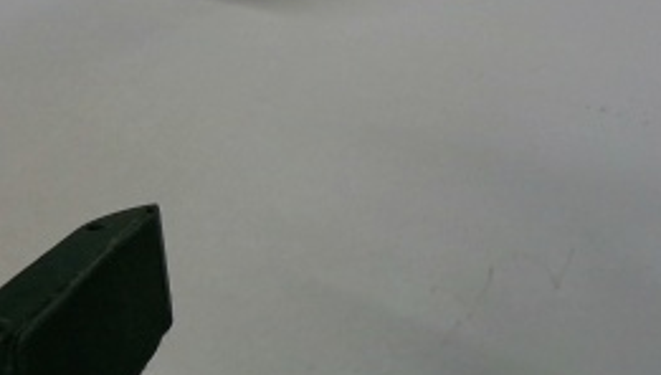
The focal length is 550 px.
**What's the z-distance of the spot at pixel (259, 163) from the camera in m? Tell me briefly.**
It's roughly 0.197 metres from the lens.

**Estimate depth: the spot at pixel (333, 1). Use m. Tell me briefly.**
I'd say 0.256 metres.

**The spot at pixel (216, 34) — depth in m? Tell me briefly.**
Roughly 0.252 metres from the viewpoint.

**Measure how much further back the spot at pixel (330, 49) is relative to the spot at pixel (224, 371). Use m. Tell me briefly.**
The spot at pixel (330, 49) sits 0.083 metres further back.

